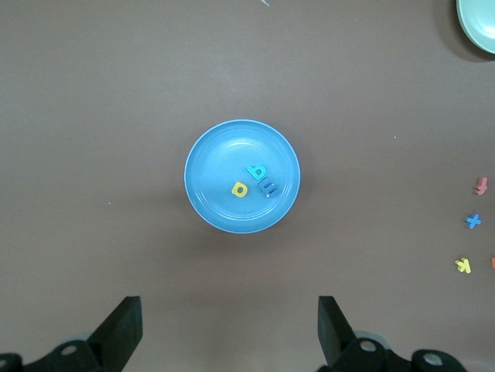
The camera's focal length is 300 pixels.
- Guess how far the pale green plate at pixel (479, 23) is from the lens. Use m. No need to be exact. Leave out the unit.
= 0.51
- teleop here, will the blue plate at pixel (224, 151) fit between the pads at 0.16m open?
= no
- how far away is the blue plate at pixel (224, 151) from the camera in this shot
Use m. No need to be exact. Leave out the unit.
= 0.52
